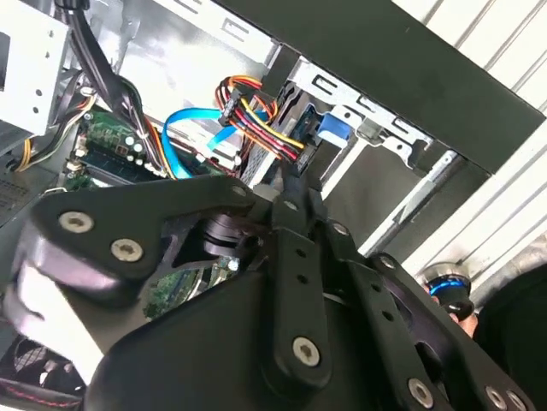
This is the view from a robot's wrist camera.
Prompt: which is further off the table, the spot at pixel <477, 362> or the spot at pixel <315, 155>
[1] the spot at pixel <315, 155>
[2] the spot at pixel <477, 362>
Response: 2

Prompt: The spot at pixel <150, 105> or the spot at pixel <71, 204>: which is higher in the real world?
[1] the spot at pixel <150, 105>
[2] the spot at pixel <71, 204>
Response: 2

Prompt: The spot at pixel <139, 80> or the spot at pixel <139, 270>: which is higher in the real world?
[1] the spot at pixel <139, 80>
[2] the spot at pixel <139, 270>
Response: 2

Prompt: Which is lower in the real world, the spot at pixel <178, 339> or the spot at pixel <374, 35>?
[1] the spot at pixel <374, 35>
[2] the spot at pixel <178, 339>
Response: 1

